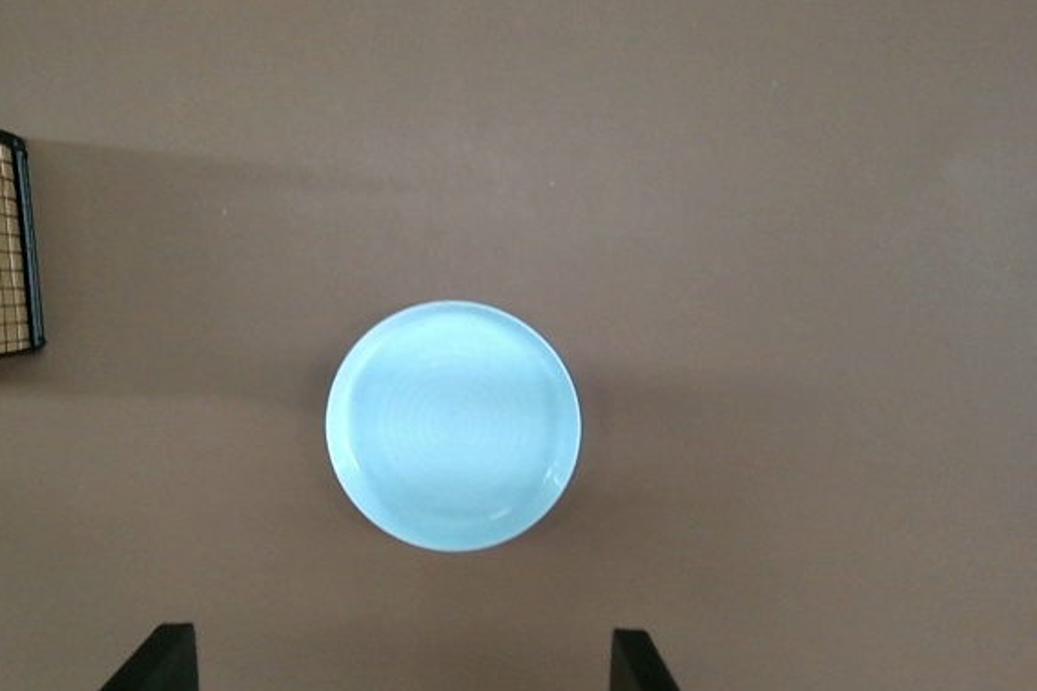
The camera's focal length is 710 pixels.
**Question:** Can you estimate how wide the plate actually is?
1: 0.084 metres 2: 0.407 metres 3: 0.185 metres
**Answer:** 3: 0.185 metres

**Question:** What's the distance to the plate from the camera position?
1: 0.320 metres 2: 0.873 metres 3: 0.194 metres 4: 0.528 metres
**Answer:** 4: 0.528 metres

